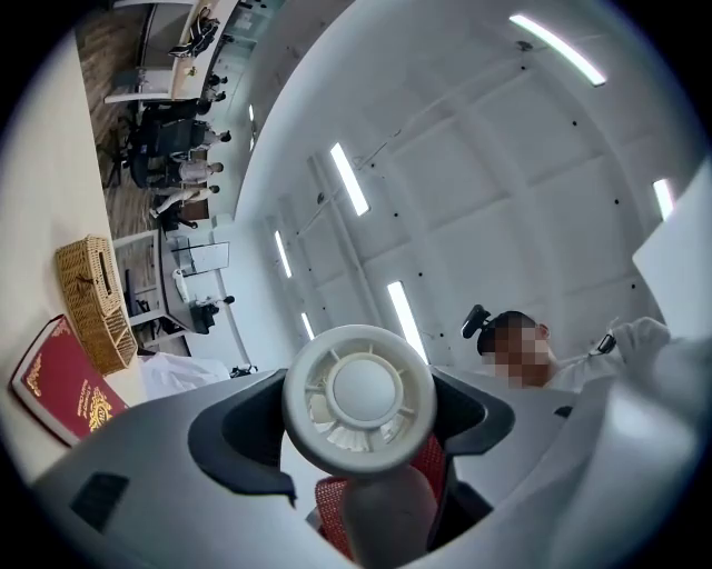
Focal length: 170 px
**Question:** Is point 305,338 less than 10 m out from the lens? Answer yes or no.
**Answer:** Yes.

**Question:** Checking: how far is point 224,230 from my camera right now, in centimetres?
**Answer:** It's about 415.7 cm away.

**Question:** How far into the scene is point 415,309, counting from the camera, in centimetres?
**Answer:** It's 291.1 cm away.

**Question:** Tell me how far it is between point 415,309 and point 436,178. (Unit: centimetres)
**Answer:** 220.2 cm or so.

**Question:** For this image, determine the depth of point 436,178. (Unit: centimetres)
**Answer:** I'd say 215.2 cm.

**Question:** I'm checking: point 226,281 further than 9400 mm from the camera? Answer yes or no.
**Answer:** No.

